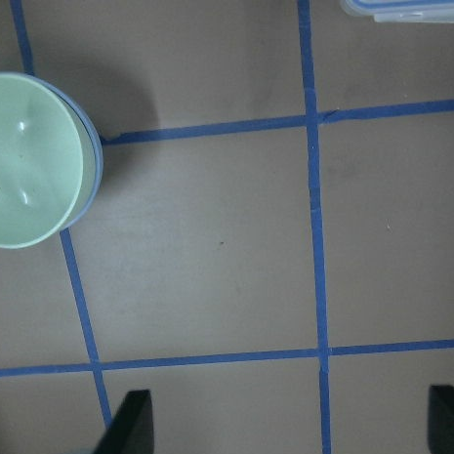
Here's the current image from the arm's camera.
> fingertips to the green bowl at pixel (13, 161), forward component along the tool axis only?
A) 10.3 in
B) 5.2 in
A
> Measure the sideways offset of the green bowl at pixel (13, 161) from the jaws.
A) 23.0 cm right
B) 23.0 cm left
B
